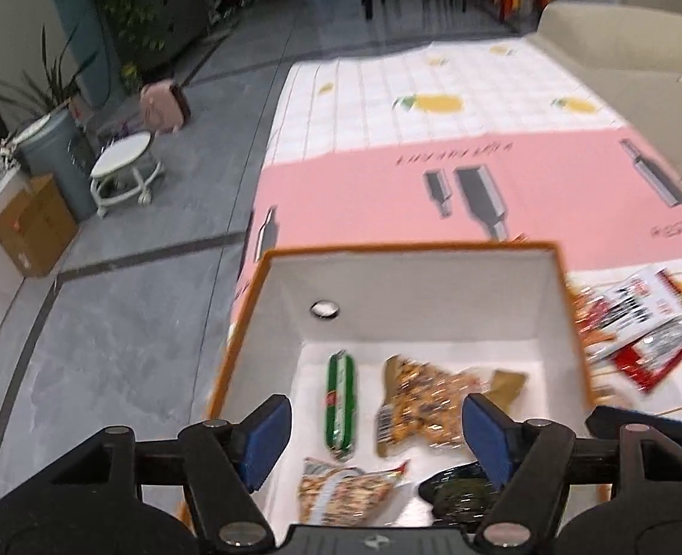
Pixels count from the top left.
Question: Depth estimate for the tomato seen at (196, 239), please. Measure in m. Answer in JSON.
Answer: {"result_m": null}

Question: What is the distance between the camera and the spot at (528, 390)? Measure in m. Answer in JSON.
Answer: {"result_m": 0.309}

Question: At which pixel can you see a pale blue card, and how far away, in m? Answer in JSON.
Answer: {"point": null, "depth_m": null}

